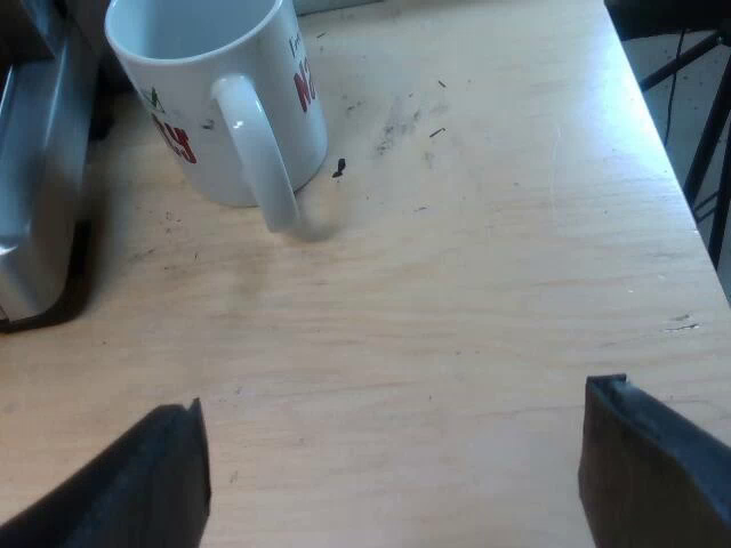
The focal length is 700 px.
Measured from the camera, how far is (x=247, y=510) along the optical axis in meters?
0.279

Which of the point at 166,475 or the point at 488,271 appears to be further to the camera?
the point at 488,271

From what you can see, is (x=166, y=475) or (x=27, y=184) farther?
(x=27, y=184)

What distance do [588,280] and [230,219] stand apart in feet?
0.594

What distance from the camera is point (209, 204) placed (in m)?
0.370

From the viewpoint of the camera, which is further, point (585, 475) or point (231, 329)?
point (231, 329)

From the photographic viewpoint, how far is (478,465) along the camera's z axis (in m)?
0.276

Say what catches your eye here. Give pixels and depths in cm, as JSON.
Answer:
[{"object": "espresso machine", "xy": [29, 194], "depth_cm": 31.9}]

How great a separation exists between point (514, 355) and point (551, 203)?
85 mm

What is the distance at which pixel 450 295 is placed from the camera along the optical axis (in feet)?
1.052

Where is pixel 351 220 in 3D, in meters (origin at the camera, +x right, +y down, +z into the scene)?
(-0.012, -0.033, 0.352)

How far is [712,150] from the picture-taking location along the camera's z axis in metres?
1.004

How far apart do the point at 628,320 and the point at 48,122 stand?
28.8 cm

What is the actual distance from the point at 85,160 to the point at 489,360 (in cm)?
23.6

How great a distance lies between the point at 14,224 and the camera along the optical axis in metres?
0.309

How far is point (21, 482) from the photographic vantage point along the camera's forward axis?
0.983 feet

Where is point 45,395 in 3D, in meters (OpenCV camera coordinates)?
(-0.151, 0.050, 0.321)

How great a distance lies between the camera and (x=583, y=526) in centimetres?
25.9
